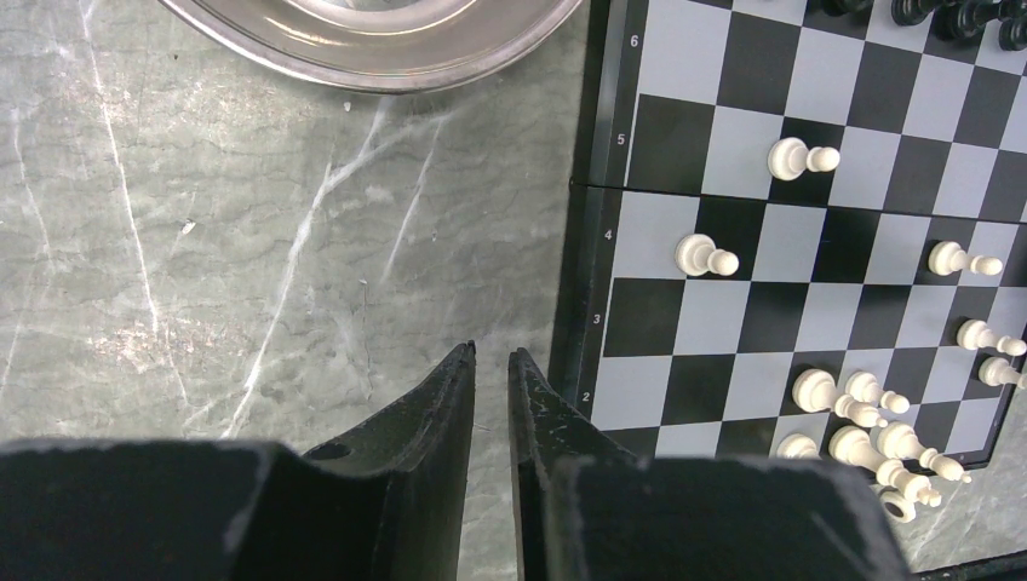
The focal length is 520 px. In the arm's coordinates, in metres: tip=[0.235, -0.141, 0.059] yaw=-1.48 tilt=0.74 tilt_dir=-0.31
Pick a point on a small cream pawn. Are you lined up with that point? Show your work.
Small cream pawn: at (950, 259)
Spot straight below the gripper: (451, 312)
Error right in the picture ≈ 0.226 m
Error up in the picture ≈ 0.016 m
Picture right, in the arm's axes = (cos(yaw), sin(yaw)) = (cos(-1.48), sin(-1.48)) = (0.091, -0.996)
Picture up, in the arm's axes = (-sin(yaw), cos(yaw)) = (0.996, 0.091)
Move = error right · picture right + error up · picture up = 0.226 · (0.091, -0.996) + 0.016 · (0.996, 0.091) = (0.037, -0.224) m
Goal = tip + move = (0.235, -0.141) + (0.037, -0.224) = (0.272, -0.365) m
Distance to move = √(0.037² + (-0.224)²) = 0.227 m
Lined up (within 0.02 m)? 0.227 ≥ 0.02, so no
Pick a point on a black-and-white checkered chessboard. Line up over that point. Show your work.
Black-and-white checkered chessboard: at (733, 75)
Spot straight below the gripper: (451, 312)
Error right in the picture ≈ 0.099 m
Error up in the picture ≈ 0.086 m
Picture right, in the arm's axes = (cos(yaw), sin(yaw)) = (cos(-1.48), sin(-1.48)) = (0.091, -0.996)
Picture up, in the arm's axes = (-sin(yaw), cos(yaw)) = (0.996, 0.091)
Move = error right · picture right + error up · picture up = 0.099 · (0.091, -0.996) + 0.086 · (0.996, 0.091) = (0.095, -0.091) m
Goal = tip + move = (0.235, -0.141) + (0.095, -0.091) = (0.330, -0.232) m
Distance to move = √(0.095² + (-0.091)²) = 0.132 m
Lined up already (within 0.02 m)? 0.132 ≥ 0.02, so no
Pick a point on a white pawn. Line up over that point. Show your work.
White pawn: at (700, 259)
Spot straight below the gripper: (451, 312)
Error right in the picture ≈ 0.089 m
Error up in the picture ≈ 0.020 m
Picture right, in the arm's axes = (cos(yaw), sin(yaw)) = (cos(-1.48), sin(-1.48)) = (0.091, -0.996)
Picture up, in the arm's axes = (-sin(yaw), cos(yaw)) = (0.996, 0.091)
Move = error right · picture right + error up · picture up = 0.089 · (0.091, -0.996) + 0.020 · (0.996, 0.091) = (0.028, -0.087) m
Goal = tip + move = (0.235, -0.141) + (0.028, -0.087) = (0.263, -0.228) m
Distance to move = √(0.028² + (-0.087)²) = 0.091 m
Lined up already (within 0.02 m)? 0.091 ≥ 0.02, so no
